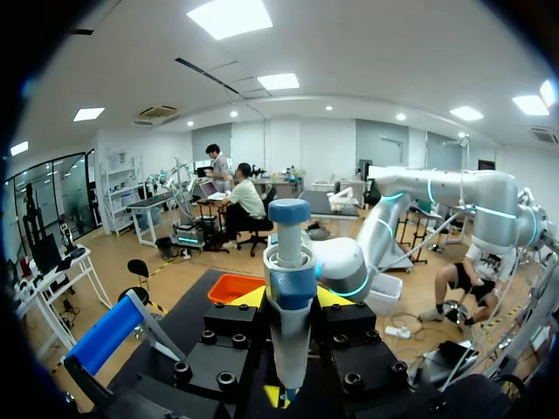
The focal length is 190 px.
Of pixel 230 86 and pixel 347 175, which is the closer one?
pixel 230 86

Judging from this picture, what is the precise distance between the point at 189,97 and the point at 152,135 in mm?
2391

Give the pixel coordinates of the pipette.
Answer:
(290, 289)

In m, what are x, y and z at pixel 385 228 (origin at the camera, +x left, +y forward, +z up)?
(-0.256, 0.445, -0.026)

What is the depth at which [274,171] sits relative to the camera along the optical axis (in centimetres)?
520.1

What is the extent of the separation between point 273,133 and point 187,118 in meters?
2.436

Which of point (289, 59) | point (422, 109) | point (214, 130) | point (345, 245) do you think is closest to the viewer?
point (345, 245)

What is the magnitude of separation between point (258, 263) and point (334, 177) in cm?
288.2

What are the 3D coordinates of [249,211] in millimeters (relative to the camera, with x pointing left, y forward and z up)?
(526, 2447, 92)

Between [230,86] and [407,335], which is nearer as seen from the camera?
[407,335]

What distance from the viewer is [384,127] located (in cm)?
445.0

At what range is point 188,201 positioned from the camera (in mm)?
2736

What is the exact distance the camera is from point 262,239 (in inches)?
106.93

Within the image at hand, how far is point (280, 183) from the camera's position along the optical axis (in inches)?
154.87

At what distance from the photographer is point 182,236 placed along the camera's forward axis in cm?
253.3

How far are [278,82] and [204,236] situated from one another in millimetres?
2731

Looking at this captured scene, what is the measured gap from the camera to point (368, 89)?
250.8 cm

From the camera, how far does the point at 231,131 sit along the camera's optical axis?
5.190 metres
